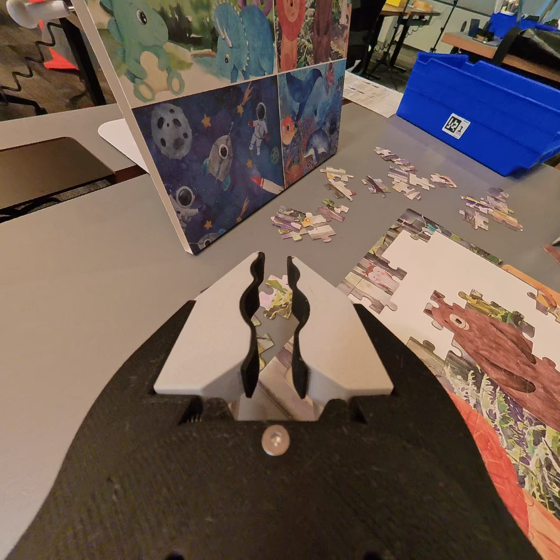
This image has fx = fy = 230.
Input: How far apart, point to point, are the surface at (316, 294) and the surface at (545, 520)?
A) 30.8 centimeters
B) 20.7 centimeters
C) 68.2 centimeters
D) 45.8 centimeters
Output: B)
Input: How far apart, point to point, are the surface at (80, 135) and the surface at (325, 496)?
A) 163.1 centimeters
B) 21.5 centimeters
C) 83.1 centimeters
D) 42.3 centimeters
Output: D)
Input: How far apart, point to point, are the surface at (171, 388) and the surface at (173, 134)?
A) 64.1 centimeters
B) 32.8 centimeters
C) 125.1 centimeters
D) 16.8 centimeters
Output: D)
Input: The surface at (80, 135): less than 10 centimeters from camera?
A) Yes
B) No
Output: B)
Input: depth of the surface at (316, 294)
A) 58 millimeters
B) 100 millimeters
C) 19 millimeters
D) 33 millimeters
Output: B)
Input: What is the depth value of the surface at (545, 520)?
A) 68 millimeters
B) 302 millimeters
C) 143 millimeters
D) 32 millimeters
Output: C)
